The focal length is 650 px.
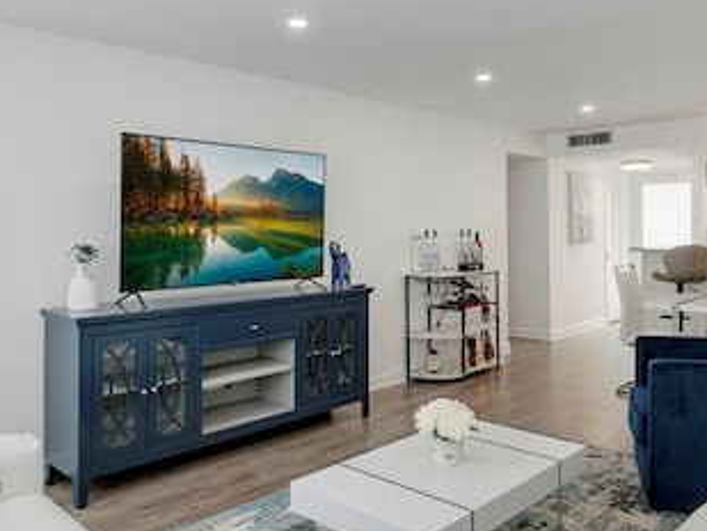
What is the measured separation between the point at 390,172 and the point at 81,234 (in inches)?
103

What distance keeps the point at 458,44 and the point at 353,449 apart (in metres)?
2.47

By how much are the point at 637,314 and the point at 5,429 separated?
14.6 feet

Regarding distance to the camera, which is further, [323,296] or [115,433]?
[323,296]

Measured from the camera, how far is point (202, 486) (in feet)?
11.2

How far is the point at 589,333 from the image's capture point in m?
8.01

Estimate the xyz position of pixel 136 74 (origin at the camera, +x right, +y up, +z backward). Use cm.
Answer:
(-129, 115, -384)

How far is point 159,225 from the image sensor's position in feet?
12.3

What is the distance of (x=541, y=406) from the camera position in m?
4.86

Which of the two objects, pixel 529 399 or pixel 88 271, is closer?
pixel 88 271

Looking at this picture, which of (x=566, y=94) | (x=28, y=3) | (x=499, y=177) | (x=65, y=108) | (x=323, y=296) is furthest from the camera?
(x=499, y=177)

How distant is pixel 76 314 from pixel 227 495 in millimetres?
1168

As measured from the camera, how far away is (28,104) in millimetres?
3452

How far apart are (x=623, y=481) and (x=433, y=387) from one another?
2188 millimetres

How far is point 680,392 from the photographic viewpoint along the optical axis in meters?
2.87

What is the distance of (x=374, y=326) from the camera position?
5390 mm

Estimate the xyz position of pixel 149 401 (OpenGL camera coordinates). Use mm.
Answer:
(-1068, -706, -3505)

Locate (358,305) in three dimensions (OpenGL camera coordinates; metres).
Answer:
(0.04, -0.27, -4.58)

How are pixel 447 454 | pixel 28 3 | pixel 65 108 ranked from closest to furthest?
pixel 447 454 → pixel 28 3 → pixel 65 108

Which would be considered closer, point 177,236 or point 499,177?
point 177,236

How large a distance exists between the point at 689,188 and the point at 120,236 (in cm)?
830

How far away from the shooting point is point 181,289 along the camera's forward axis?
3.95 m

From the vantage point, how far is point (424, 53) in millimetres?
3915
